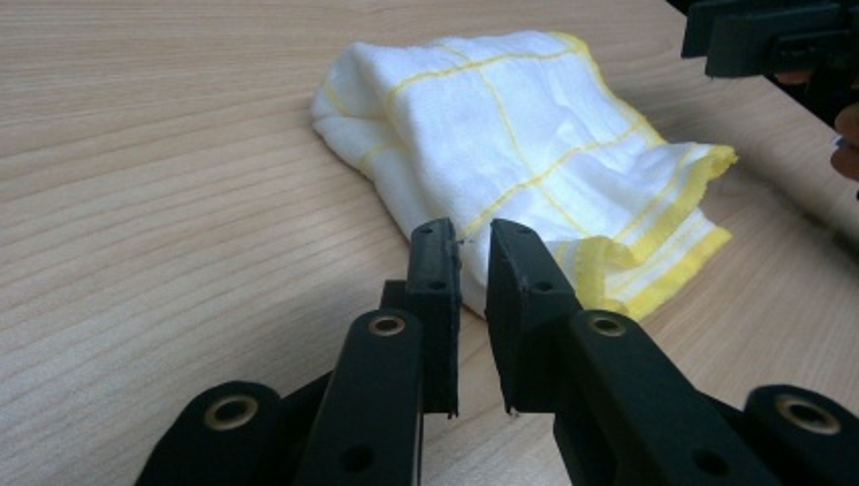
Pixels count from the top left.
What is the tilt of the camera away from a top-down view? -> 41 degrees
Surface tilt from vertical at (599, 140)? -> 87 degrees
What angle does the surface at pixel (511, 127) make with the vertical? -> 67 degrees
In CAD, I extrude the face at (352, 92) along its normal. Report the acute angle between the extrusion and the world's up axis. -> 79 degrees
